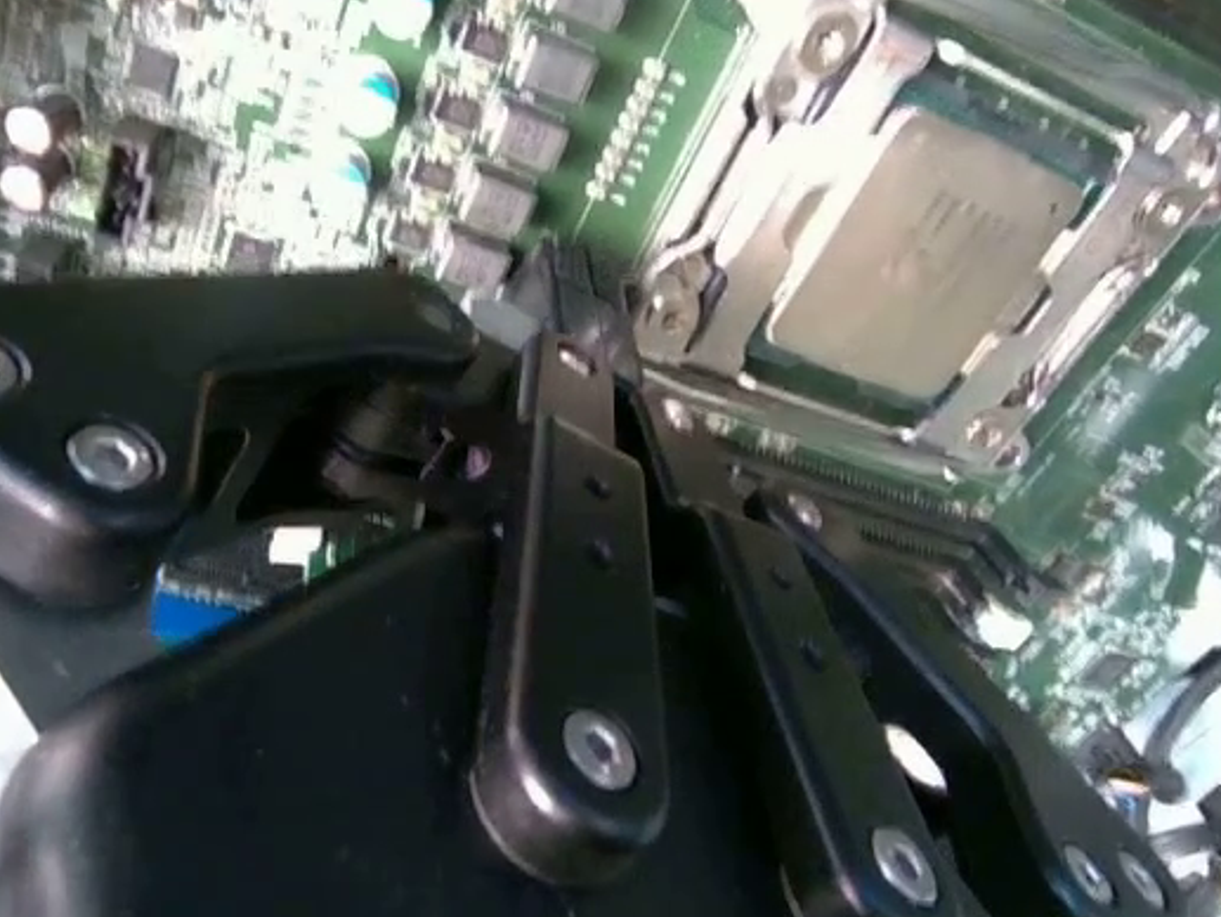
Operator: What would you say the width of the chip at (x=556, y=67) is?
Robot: 0.4 inches.
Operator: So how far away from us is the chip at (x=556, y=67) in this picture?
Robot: 5.2 inches.
